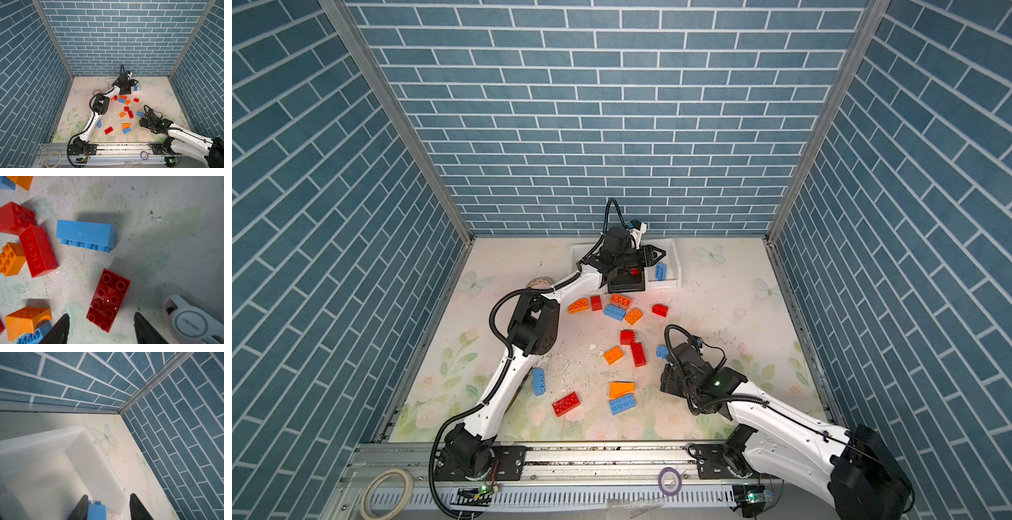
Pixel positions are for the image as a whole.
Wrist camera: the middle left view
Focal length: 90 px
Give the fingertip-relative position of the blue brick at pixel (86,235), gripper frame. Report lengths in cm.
left by 1.5, then up by 6.8, then forward by 3.5
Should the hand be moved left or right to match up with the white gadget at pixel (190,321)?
right
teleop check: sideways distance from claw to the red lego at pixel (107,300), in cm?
right by 0.9
